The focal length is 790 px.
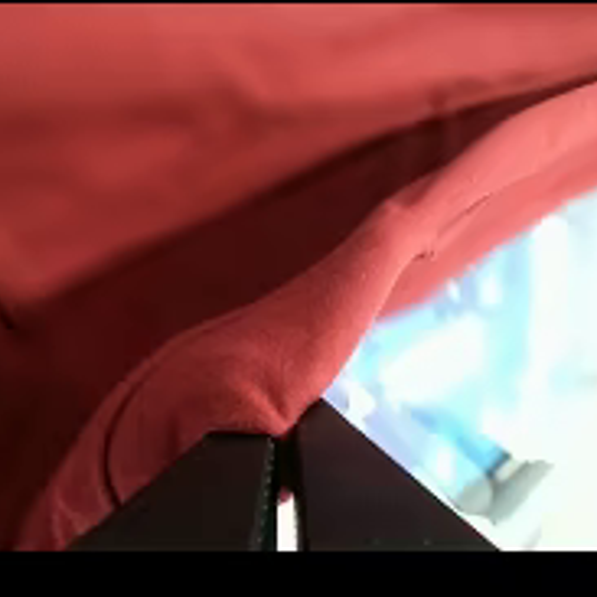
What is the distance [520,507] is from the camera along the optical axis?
0.619 meters

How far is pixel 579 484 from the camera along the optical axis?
69.0cm

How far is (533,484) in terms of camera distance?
629mm

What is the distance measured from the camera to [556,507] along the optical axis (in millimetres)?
664
